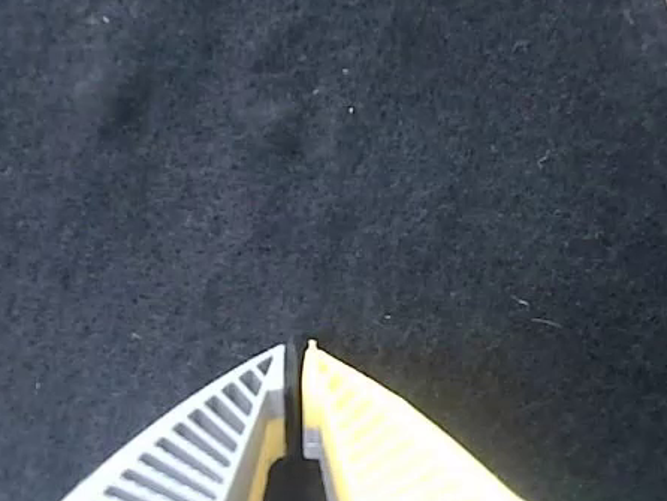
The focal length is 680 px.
Q1. how far away is the point at x=570, y=415 from the camera in this shot
Roughly is fine.
A1. Approximately 13 centimeters

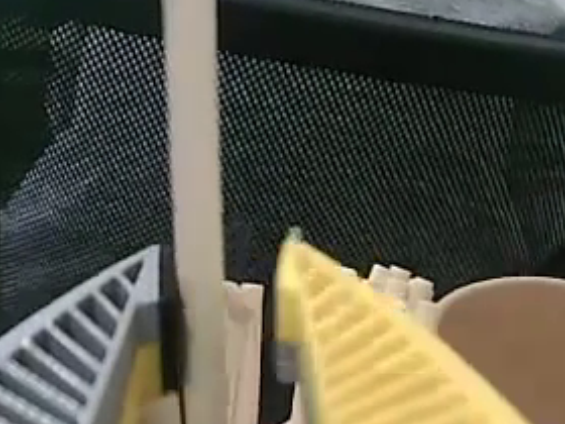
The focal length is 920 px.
Q2. how far away is the point at x=444, y=136 from the camera in this shot
Roughly is fine.
A2. Approximately 60 centimeters

